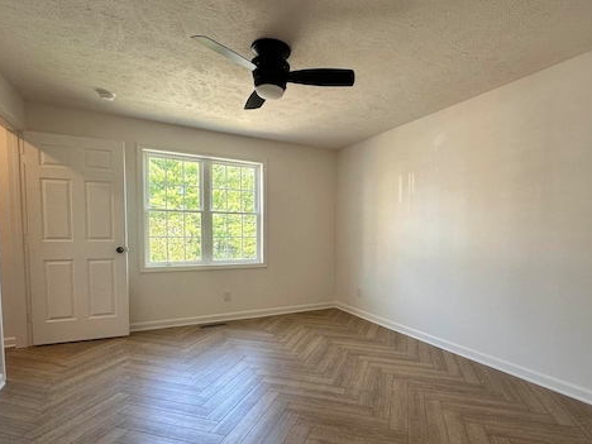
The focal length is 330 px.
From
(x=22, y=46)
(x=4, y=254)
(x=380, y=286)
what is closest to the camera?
(x=22, y=46)

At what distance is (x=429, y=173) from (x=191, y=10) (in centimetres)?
255

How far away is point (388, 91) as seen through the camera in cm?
298

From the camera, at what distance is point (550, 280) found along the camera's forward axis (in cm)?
236

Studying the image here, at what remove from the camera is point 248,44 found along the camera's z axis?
2359 millimetres

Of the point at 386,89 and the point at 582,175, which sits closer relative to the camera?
the point at 582,175

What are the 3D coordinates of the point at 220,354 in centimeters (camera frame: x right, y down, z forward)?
(-70, 127, 308)

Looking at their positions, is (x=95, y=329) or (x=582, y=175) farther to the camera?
(x=95, y=329)

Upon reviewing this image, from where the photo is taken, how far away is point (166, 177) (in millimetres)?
4141

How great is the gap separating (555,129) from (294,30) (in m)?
2.01

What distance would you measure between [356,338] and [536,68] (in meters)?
2.88

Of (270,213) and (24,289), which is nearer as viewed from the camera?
(24,289)

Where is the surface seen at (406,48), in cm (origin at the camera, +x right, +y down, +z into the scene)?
(76, -115, 231)

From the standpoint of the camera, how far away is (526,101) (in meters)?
2.61

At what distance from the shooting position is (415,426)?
1861mm

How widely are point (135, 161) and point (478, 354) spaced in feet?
13.4

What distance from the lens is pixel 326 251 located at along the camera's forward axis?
4.98m

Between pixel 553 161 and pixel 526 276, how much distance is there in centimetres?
90

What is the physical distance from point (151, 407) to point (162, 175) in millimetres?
2719

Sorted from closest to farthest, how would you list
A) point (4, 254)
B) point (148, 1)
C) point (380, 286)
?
point (148, 1) → point (4, 254) → point (380, 286)

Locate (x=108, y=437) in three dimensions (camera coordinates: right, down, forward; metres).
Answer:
(-1.06, 1.23, 1.85)

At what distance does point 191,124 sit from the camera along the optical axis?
404cm

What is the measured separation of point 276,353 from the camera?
309 centimetres
